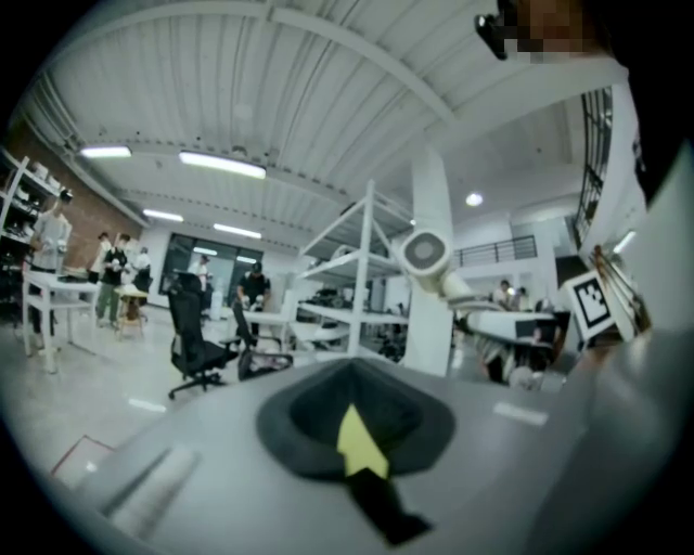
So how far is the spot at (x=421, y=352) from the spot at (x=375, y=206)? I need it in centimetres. About 112.8cm, straight-line.
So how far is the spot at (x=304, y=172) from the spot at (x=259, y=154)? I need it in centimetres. About 70.8cm, straight-line.
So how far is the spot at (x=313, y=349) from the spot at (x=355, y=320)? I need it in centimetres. About 66.3cm, straight-line.
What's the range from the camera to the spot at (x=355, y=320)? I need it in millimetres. About 960mm.
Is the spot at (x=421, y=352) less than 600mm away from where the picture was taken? No
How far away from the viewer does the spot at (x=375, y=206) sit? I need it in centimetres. 120.6cm from the camera.
